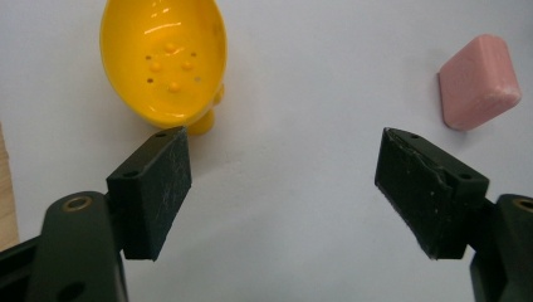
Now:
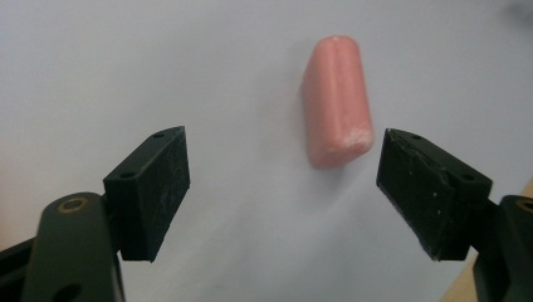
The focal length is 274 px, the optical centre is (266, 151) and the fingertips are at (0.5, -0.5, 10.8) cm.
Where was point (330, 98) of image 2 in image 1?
[489, 65]
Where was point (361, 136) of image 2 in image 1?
[514, 91]
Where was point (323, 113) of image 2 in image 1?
[482, 74]
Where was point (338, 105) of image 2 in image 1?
[496, 69]
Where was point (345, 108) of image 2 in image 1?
[501, 72]
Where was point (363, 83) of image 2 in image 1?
[511, 66]
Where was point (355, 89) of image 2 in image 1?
[507, 65]
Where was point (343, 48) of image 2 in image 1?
[497, 43]
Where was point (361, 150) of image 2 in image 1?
[512, 102]
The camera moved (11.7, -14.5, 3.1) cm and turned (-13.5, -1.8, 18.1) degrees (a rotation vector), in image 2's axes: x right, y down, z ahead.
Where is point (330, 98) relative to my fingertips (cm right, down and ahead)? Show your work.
Same point in image 1: (489, 65)
Lens distortion: small
With the camera's turn undone = (489, 65) rotated by (13.5, 1.8, -18.1) degrees = (483, -99)
Disparity in y = -99 − 98 = -197 px
Pixels from centre = -99 − 151 = -250 px
Depth = (focal length × move down − pixels from centre × move ahead) ÷ disparity = (274 × (-14.5) − (-250) × 3.1) ÷ (-197) = (-3973 − (-775)) ÷ (-197) = -3198 ÷ (-197) = 16.2 cm
Right of the camera = (x − centre x) × depth ÷ focal length = (330 − 266) × 16.2 ÷ 274 = 3.8 cm
Down from the camera = (y − centre y) × depth ÷ focal length = (98 − 151) × 16.2 ÷ 274 = -3.1 cm
From the fingertips = (right, down, depth) − fingertips = (3.8, -3.1, 16.2) − (0.5, -0.5, 10.8) = (3.3, -2.6, 5.4) cm
Is that point where the fingertips would close? no
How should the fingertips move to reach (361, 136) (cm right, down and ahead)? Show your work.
Same point in image 1: (514, 91)
Lens distortion: small
With the camera's turn undone = (514, 91) rotated by (13.5, 1.8, -18.1) degrees = (516, -75)
Disparity in y = -75 − 136 = -211 px
Pixels from centre = -75 − 151 = -226 px
Depth = (focal length × move down − pixels from centre × move ahead) ÷ disparity = (274 × (-14.5) − (-226) × 3.1) ÷ (-211) = (-3973 − (-700.6)) ÷ (-211) = -3272.4 ÷ (-211) = 15.5 cm
Right of the camera = (x − centre x) × depth ÷ focal length = (361 − 266) × 15.5 ÷ 274 = 5.4 cm
Down from the camera = (y − centre y) × depth ÷ focal length = (136 − 151) × 15.5 ÷ 274 = -0.8 cm
From the fingertips = (right, down, depth) − fingertips = (5.4, -0.8, 15.5) − (0.5, -0.5, 10.8) = (4.9, -0.3, 4.7) cm
Is that point where the fingertips would close? no
